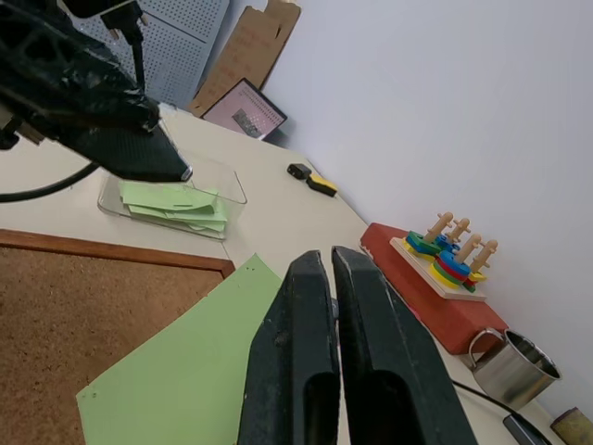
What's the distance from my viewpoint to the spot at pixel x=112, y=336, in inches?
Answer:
9.4 inches
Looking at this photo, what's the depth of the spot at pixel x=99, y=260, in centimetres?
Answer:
28.9 centimetres
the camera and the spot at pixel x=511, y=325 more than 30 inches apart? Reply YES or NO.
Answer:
NO
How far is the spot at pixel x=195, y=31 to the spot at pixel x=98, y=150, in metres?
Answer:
1.393 metres
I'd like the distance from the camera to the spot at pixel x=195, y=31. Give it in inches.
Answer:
51.7 inches
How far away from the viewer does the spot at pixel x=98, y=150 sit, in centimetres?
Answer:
12.6 centimetres
